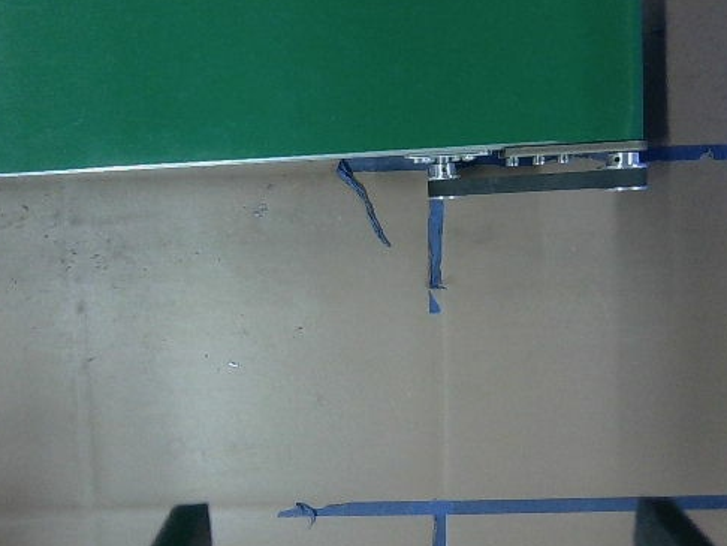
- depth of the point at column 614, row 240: 18 inches.
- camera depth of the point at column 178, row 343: 19 inches.
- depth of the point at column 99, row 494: 20 inches.
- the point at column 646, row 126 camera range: 18 inches.
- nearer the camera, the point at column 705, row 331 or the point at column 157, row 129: The point at column 157, row 129.
